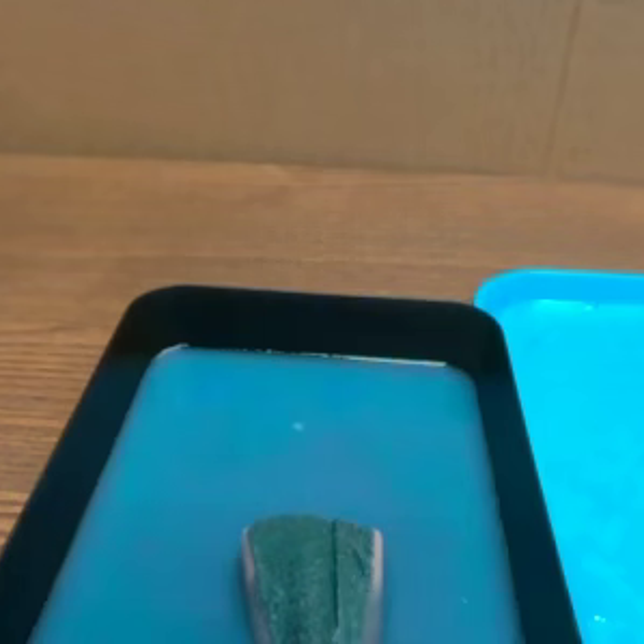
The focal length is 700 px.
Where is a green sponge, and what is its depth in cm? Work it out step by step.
Location: (311, 556)
Opposite edges: (246, 579), (380, 579)
Size in pixels = 380 - 246 = 134 px
True size ≈ 4.7 cm
Distance from the camera = focal length * true size / size in pixels = 700 * 4.7 / 134 = 24.6 cm
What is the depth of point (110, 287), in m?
0.438
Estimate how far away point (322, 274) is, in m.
0.458
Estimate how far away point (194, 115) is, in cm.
60.0
